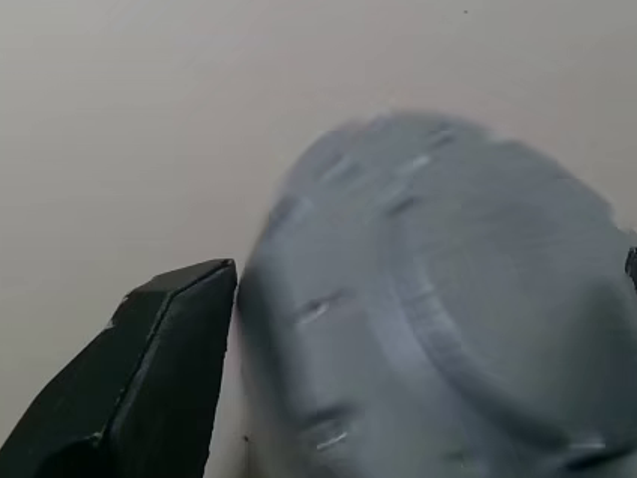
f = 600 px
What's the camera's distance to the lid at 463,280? 9.7 cm
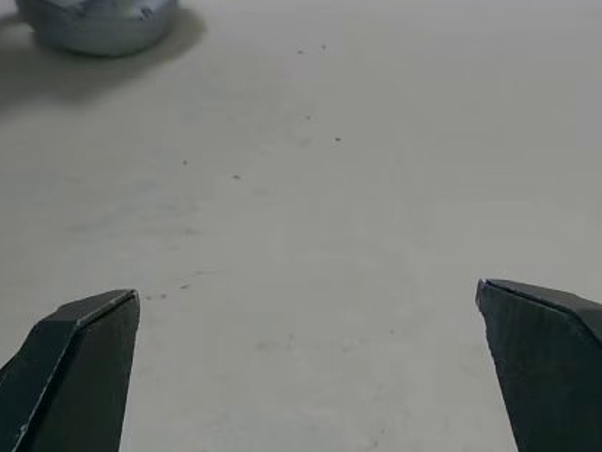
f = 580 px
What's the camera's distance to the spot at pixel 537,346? 8.7 cm
